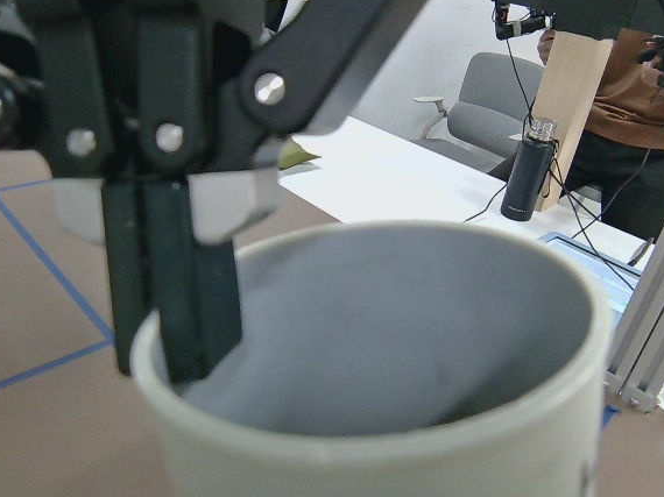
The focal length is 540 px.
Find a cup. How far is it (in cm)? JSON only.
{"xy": [416, 357], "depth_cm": 14.6}
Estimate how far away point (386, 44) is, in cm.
10.8
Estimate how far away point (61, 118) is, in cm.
12.2
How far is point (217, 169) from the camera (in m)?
0.115
